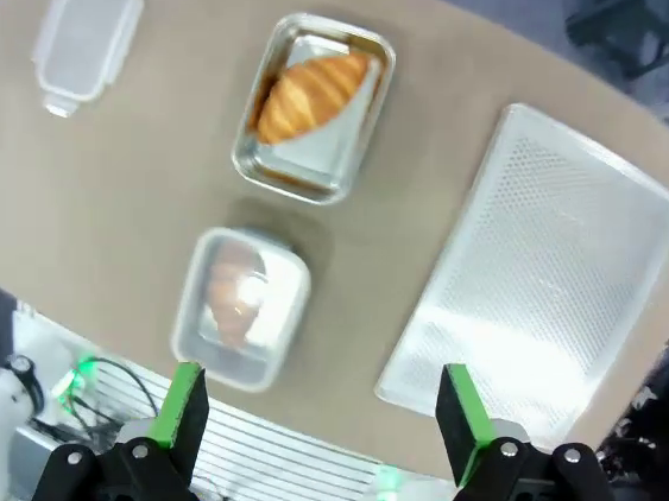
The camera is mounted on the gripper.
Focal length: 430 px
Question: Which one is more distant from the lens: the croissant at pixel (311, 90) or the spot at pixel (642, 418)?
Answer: the spot at pixel (642, 418)

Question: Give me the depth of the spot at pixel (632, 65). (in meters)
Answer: approx. 1.164 m

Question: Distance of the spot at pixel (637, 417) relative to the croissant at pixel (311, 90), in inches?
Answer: approx. 75.6 in

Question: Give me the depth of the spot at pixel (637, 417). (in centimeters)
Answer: approx. 145.3 cm

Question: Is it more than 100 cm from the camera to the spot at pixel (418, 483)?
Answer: nope

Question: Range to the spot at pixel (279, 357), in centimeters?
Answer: approx. 48.6 cm

